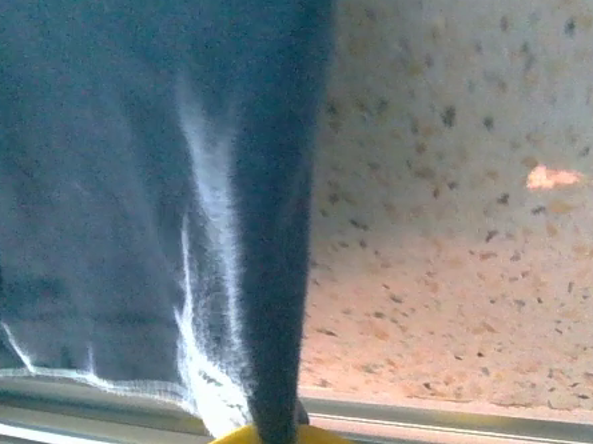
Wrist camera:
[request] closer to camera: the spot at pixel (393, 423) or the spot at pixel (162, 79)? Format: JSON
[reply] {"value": "spot at pixel (162, 79)"}
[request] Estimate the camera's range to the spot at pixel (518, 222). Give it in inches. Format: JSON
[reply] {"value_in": 4.4}
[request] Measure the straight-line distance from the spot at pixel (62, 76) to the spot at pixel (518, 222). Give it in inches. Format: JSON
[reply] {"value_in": 4.3}
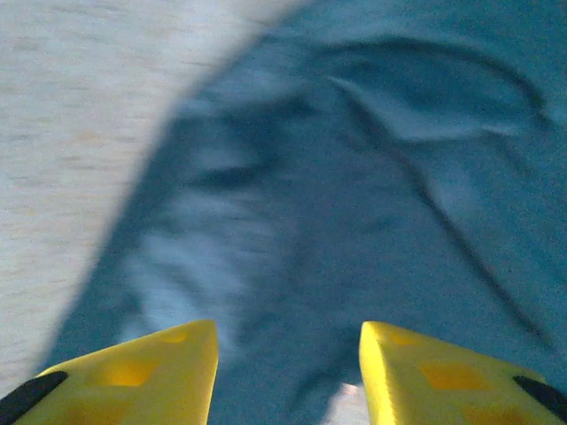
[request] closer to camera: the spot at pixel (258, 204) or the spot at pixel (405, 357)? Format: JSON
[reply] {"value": "spot at pixel (405, 357)"}
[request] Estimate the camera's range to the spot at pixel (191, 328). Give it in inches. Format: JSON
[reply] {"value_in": 3.3}
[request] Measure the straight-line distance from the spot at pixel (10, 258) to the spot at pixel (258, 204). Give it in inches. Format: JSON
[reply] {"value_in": 5.2}
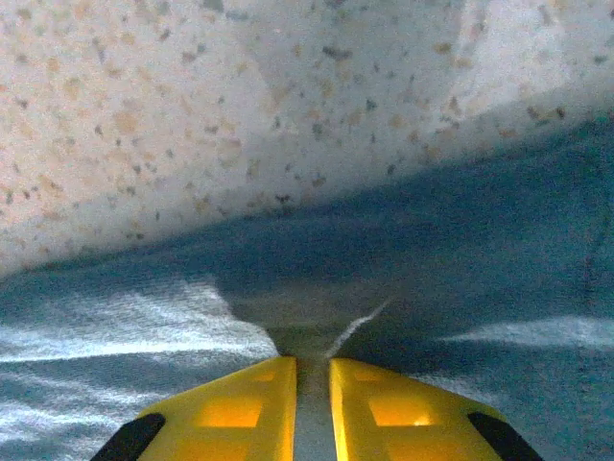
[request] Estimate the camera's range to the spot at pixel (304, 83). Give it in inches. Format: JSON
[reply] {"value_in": 2.5}
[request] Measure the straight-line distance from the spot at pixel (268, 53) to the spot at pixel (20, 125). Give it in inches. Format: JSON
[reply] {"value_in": 2.0}
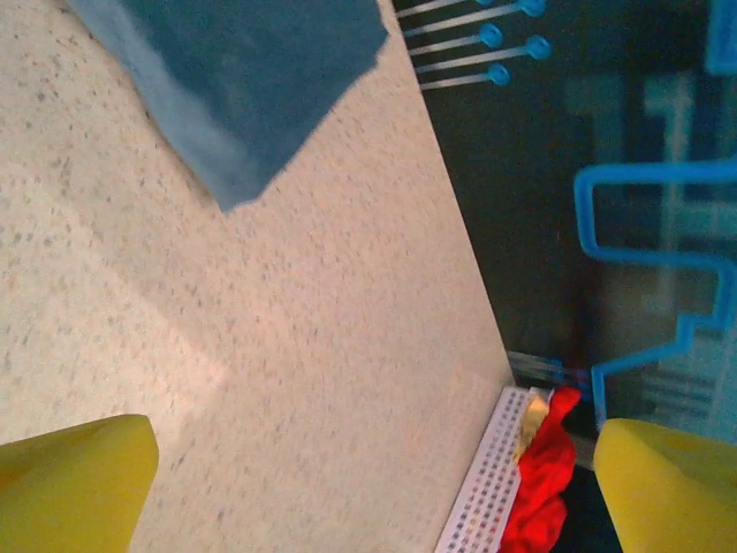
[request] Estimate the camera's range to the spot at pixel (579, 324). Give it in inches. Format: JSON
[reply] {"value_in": 25.1}
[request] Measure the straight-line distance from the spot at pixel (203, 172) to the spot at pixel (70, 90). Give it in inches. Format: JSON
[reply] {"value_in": 2.9}
